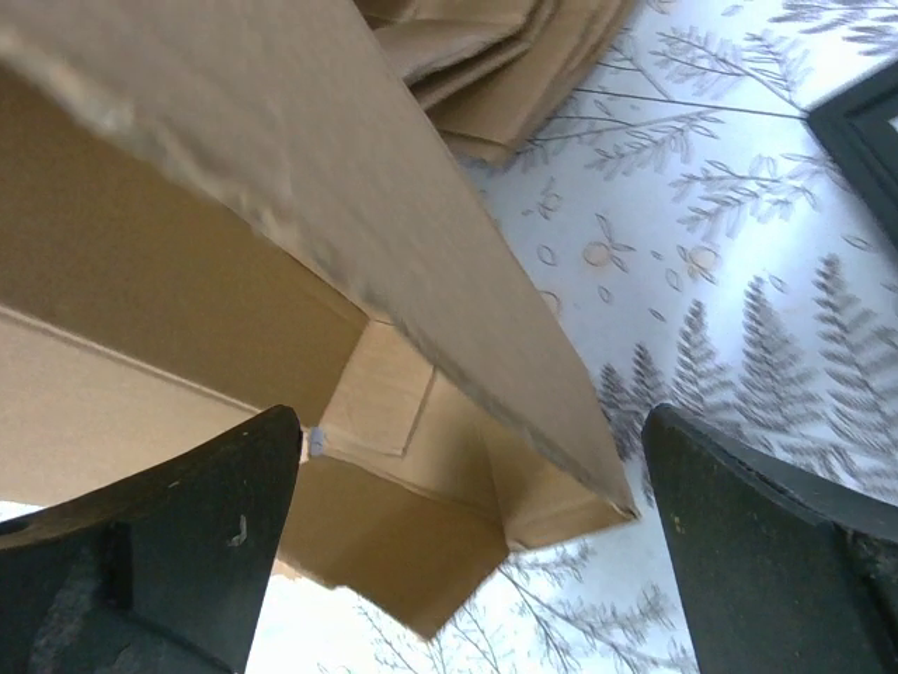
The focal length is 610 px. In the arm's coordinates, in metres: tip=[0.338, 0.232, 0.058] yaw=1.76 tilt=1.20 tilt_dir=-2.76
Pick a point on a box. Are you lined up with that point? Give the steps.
Box: pixel (103, 319)
Where the gripper would land if lowered straight down: (545, 440)
Gap right in the image ≈ -0.072 m
Gap up in the image ≈ 0.021 m
Image right, in the arm's axes = (cos(yaw), sin(yaw)) = (cos(1.76), sin(1.76)) = (-0.188, 0.982)
Image up, in the arm's axes = (-sin(yaw), cos(yaw)) = (-0.982, -0.188)
Move = gap right * image right + gap up * image up = -0.072 * (-0.188, 0.982) + 0.021 * (-0.982, -0.188) = (-0.007, -0.075) m
Target = tip + move = (0.338, 0.232) + (-0.007, -0.075) = (0.331, 0.157) m
Length of the move = sqrt((-0.007)^2 + (-0.075)^2) = 0.075 m
Lined up (within 0.02 m)? 0.075 >= 0.02, so no
